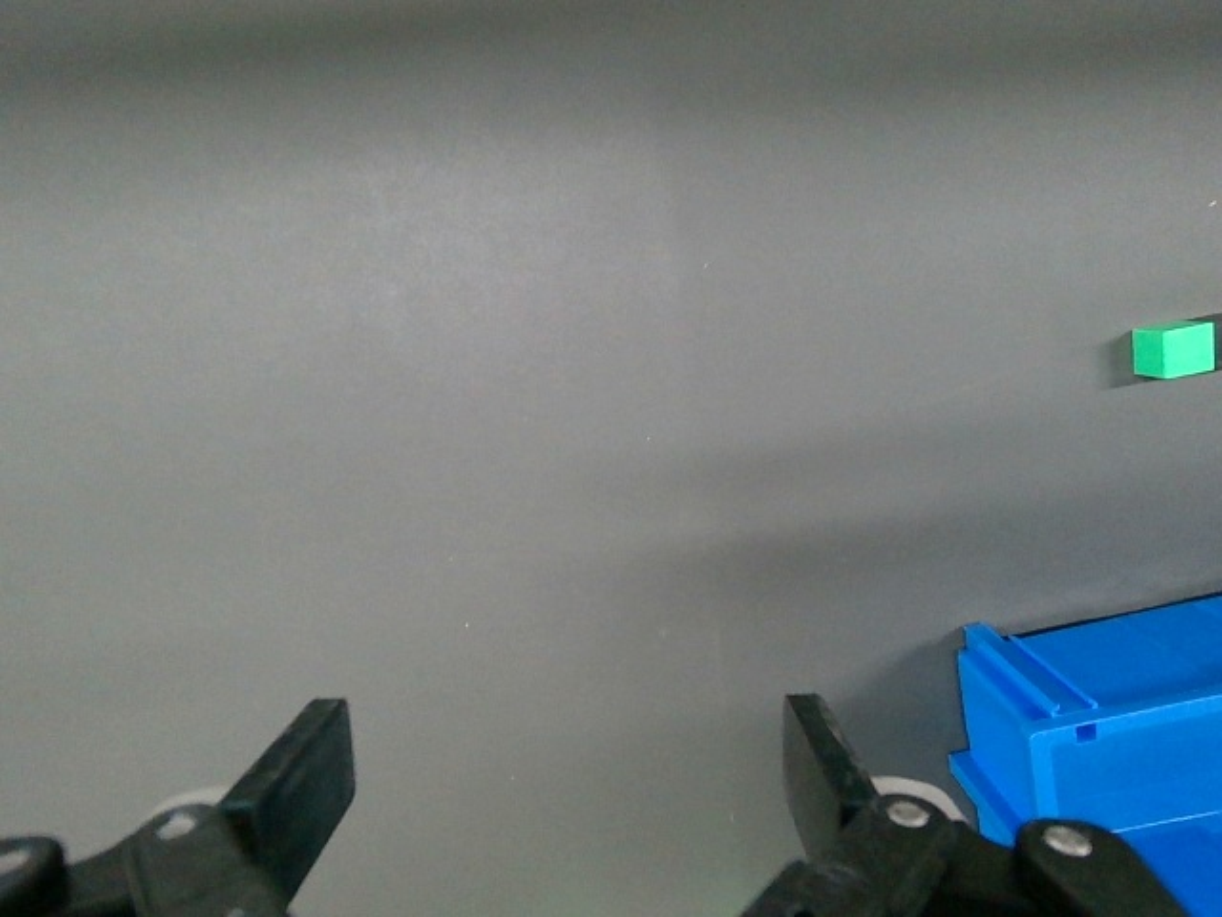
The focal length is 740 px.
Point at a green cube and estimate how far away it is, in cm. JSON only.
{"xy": [1169, 352], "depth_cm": 52.9}
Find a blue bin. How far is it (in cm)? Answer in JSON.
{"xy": [1093, 717], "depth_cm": 46.4}
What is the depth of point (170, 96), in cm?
51.7
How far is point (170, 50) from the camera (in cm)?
51.1
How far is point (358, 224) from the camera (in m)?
0.54
